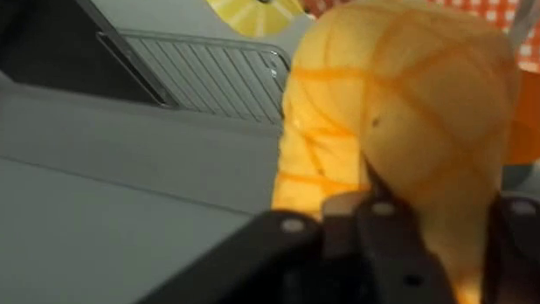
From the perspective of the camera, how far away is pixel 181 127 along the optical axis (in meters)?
0.868

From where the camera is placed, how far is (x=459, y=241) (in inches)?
5.42

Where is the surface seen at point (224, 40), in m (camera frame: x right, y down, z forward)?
(-0.045, -0.110, 0.625)

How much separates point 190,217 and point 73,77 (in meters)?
0.242

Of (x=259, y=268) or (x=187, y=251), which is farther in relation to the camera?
(x=187, y=251)

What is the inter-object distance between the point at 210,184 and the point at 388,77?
2.251 feet

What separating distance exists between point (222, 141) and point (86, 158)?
0.686 ft

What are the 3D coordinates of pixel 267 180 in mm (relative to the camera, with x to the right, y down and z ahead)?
(-2, 34, 796)

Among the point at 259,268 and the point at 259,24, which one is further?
the point at 259,24

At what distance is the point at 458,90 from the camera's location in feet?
0.478

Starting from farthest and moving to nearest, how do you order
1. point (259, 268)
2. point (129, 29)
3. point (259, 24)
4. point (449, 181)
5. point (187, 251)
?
point (187, 251), point (129, 29), point (259, 24), point (449, 181), point (259, 268)

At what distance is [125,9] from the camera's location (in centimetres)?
64.4

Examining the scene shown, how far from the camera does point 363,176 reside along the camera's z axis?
0.509ft

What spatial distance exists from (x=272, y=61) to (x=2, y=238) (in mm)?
512

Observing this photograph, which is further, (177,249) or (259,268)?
(177,249)

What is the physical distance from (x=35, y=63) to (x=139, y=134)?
0.164 m

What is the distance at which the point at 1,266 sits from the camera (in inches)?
35.25

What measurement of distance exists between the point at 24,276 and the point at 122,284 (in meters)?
0.151

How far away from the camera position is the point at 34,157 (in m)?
0.942

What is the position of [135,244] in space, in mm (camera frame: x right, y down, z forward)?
(-171, 116, 834)

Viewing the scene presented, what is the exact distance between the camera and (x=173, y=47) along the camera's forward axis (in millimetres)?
677

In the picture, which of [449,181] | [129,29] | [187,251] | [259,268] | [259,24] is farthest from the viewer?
[187,251]

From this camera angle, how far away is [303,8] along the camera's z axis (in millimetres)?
369
